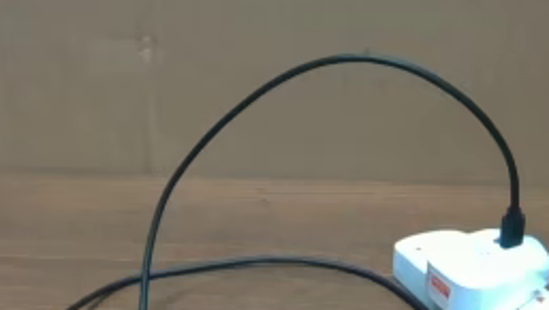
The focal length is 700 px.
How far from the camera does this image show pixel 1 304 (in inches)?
17.83

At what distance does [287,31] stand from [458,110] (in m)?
0.16

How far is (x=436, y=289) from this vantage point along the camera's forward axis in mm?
396

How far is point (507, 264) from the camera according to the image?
38.3cm

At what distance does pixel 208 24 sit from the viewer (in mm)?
603

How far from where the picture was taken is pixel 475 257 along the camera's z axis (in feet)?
1.28

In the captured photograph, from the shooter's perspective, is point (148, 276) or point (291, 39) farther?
point (291, 39)

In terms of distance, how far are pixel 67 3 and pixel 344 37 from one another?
0.785ft

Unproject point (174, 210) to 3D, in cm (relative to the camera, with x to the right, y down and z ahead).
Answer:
(-8.3, 4.7, 58.1)

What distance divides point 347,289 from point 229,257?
0.308 feet

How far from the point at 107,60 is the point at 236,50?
0.377ft

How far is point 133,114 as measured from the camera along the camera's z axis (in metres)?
0.64

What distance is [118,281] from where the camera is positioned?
18.49 inches

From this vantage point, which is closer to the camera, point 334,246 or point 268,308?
point 268,308

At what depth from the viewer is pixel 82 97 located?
2.095ft

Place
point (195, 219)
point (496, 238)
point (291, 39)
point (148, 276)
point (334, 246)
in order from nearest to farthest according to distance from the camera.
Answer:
point (496, 238) < point (148, 276) < point (334, 246) < point (195, 219) < point (291, 39)

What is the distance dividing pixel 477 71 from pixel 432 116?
0.05m

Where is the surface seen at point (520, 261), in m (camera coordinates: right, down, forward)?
(0.139, 0.060, 0.384)

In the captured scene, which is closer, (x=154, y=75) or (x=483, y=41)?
(x=483, y=41)

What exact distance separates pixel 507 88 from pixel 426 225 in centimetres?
14.4

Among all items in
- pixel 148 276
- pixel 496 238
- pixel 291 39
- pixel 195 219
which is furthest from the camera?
pixel 291 39

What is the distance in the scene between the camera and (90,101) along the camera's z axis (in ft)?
2.09

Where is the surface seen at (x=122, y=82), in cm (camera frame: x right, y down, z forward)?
(-13.4, -6.4, 63.0)
